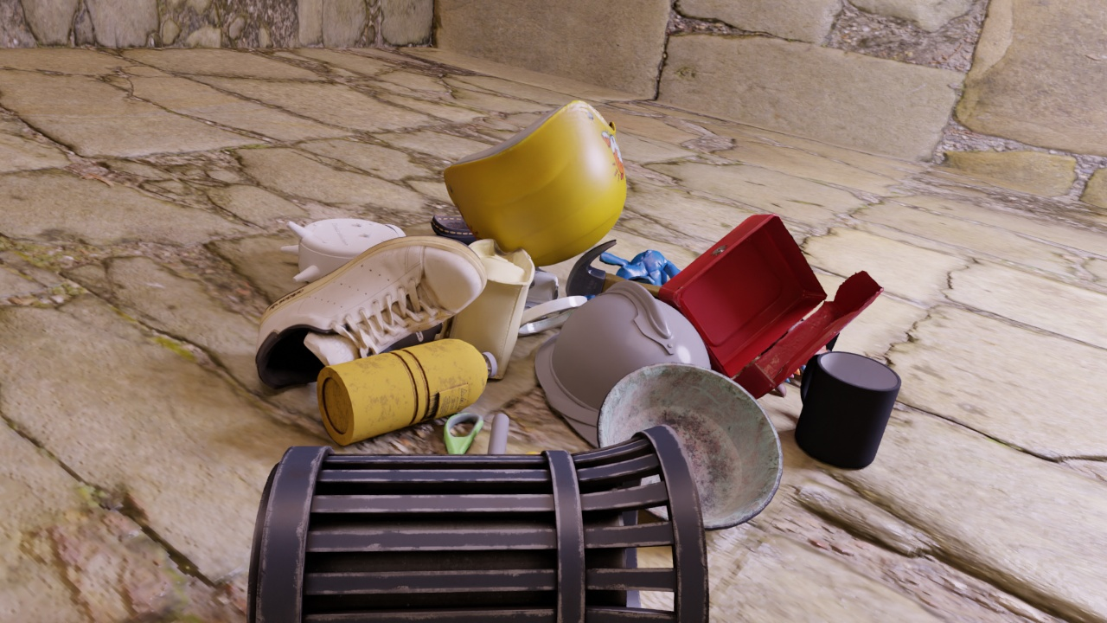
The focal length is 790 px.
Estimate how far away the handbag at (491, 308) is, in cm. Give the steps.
Edge pixels: (524, 250), (490, 376)
Real size ≈ 13.7 cm
Size in the image = √((524 - 490)² + (376 - 250)²) = 131 px
Distance from the camera = focal length · real size / size in the image = 790 · 13.7 / 131 = 82.6 cm
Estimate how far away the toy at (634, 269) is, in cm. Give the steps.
Edge pixels: (607, 274), (679, 271)
Real size ≈ 9.8 cm
Size in the image = √((679 - 607)² + (274 - 271)²) = 72 px
Distance from the camera = focal length · real size / size in the image = 790 · 9.8 / 72 = 107.5 cm
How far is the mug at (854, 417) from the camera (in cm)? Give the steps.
Edge pixels: (862, 355), (823, 462)
Real size ≈ 11.4 cm
Size in the image = √((862 - 823)² + (462 - 355)²) = 114 px
Distance from the camera = focal length · real size / size in the image = 790 · 11.4 / 114 = 79.0 cm
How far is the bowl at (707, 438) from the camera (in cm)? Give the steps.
Edge pixels: (621, 379), (774, 496)
Real size ≈ 16.3 cm
Size in the image = √((774 - 621)² + (496 - 379)²) = 193 px
Distance from the camera = focal length · real size / size in the image = 790 · 16.3 / 193 = 66.7 cm
